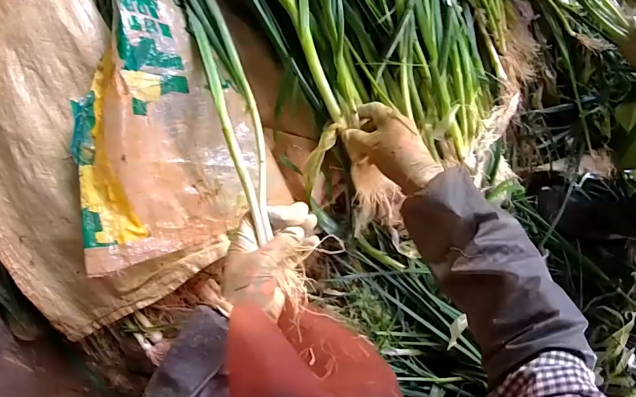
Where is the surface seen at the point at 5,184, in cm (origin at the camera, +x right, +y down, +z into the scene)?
(-41.9, -1.4, 42.4)

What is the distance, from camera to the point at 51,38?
393 millimetres

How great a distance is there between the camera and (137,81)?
39.2cm

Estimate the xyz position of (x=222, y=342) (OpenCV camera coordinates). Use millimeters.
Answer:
(-82, 127, 332)

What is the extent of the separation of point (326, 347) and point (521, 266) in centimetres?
20.4

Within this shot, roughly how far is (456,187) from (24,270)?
1.825ft

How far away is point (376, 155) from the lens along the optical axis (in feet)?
1.51

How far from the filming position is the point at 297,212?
16.26 inches

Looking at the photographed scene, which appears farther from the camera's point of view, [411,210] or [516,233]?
[411,210]

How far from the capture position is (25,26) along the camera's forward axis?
38.0 cm

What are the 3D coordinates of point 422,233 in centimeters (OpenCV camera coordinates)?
(10.9, 3.7, 41.3)

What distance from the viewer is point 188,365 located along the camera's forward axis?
330 millimetres

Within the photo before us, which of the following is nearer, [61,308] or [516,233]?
[516,233]

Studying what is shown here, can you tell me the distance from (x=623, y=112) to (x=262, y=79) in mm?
803

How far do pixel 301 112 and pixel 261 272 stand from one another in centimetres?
23.4

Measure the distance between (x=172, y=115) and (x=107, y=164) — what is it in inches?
3.73

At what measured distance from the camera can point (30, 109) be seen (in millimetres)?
398

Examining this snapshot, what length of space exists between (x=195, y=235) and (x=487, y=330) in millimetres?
331

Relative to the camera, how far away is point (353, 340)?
0.36 metres

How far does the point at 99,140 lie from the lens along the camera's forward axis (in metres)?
0.40
